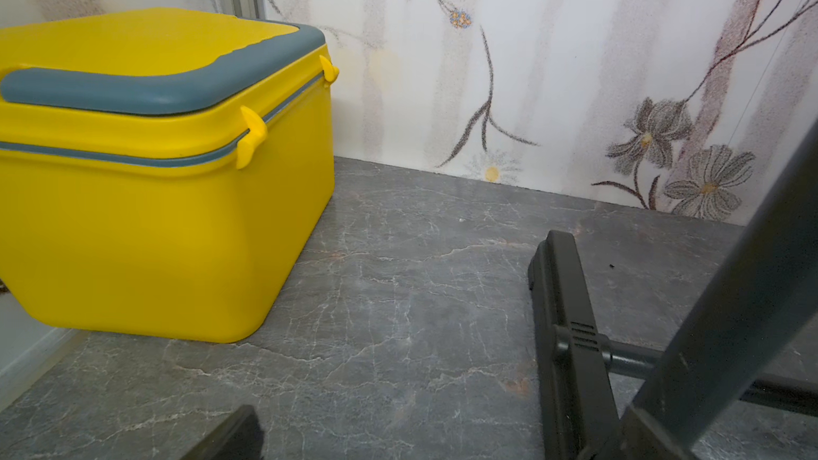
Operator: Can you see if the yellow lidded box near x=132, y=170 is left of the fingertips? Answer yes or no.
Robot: Yes.
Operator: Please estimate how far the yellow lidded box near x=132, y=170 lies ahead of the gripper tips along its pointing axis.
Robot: About 8.7 cm, forward only.
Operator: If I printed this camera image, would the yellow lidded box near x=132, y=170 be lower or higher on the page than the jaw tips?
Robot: The yellow lidded box near x=132, y=170 is higher in the camera image.
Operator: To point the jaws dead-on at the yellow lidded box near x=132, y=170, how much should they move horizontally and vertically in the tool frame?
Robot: Move the gripper 13.7 cm left and 3.6 cm up.
